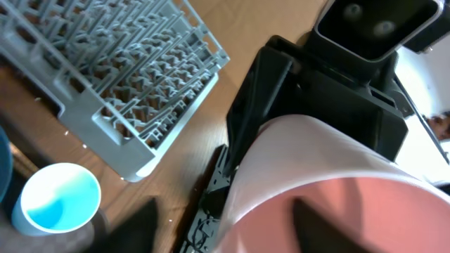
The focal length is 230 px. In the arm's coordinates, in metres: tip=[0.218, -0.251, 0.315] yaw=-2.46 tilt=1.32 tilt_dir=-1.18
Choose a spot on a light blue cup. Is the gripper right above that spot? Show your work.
Light blue cup: pixel (58, 201)
Where the gripper would land: below the image
Gap right in the image ≈ 0.003 m
Gap up in the image ≈ 0.086 m
Image right, in the arm's axes = (cos(yaw), sin(yaw)) = (cos(-2.46), sin(-2.46)) = (-0.777, -0.630)
Image up, in the arm's axes = (-sin(yaw), cos(yaw)) = (0.630, -0.777)
Move = gap right × image right + gap up × image up = 0.003 × (-0.777, -0.630) + 0.086 × (0.630, -0.777) = (0.052, -0.069) m
Goal = tip + move = (0.218, -0.251) + (0.052, -0.069) = (0.270, -0.320) m
Distance to move = √(0.052² + (-0.069)²) = 0.086 m
Lined up (within 0.02 m)? 0.086 ≥ 0.02, so no
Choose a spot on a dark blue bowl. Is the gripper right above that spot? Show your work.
Dark blue bowl: pixel (5, 151)
Where the gripper would land: below the image
Gap right in the image ≈ -0.076 m
Gap up in the image ≈ 0.112 m
Image right, in the arm's axes = (cos(yaw), sin(yaw)) = (cos(-2.46), sin(-2.46)) = (-0.777, -0.630)
Image up, in the arm's axes = (-sin(yaw), cos(yaw)) = (0.630, -0.777)
Move = gap right × image right + gap up × image up = -0.076 × (-0.777, -0.630) + 0.112 × (0.630, -0.777) = (0.130, -0.039) m
Goal = tip + move = (0.218, -0.251) + (0.130, -0.039) = (0.348, -0.290) m
Distance to move = √(0.130² + (-0.039)²) = 0.136 m
Lined up (within 0.02 m)? 0.136 ≥ 0.02, so no
